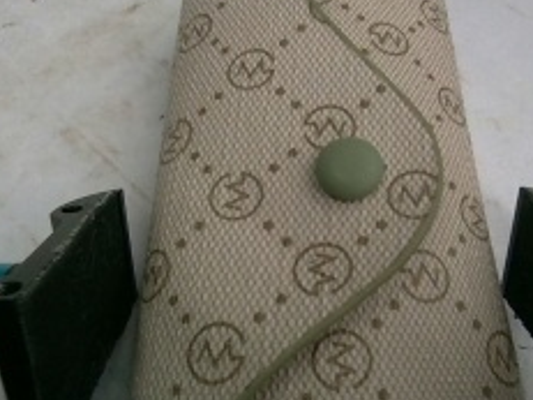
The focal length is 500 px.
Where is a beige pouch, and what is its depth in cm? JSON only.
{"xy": [324, 345], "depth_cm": 7.0}
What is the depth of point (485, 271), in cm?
8.1
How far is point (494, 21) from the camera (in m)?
0.14
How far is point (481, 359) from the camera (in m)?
0.07
